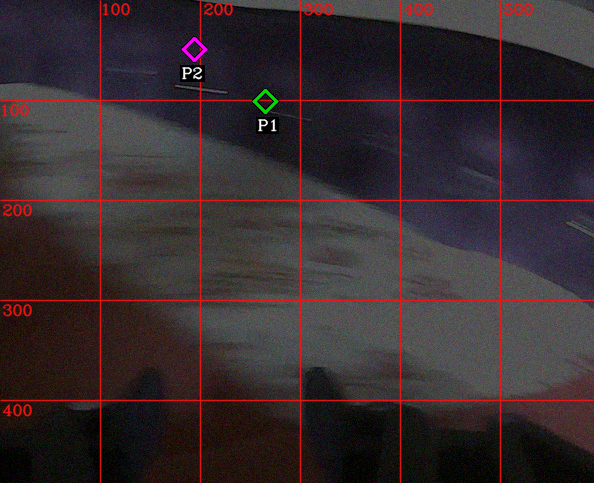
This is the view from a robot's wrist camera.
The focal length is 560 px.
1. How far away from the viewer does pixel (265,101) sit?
Around 48.5 centimetres.
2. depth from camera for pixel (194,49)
Around 50.1 centimetres.
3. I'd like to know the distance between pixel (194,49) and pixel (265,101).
Around 8.9 centimetres.
